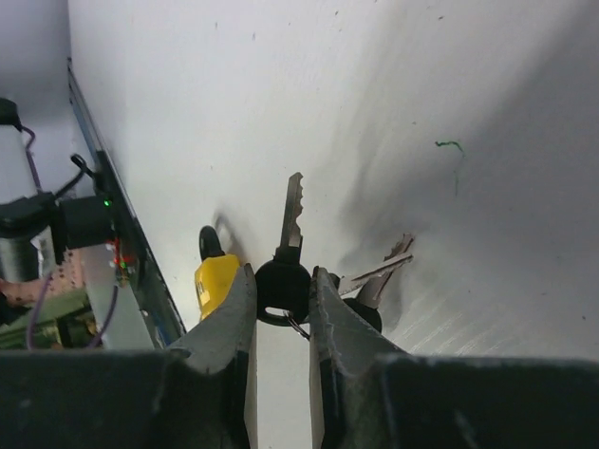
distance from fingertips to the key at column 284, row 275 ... 0.8 centimeters
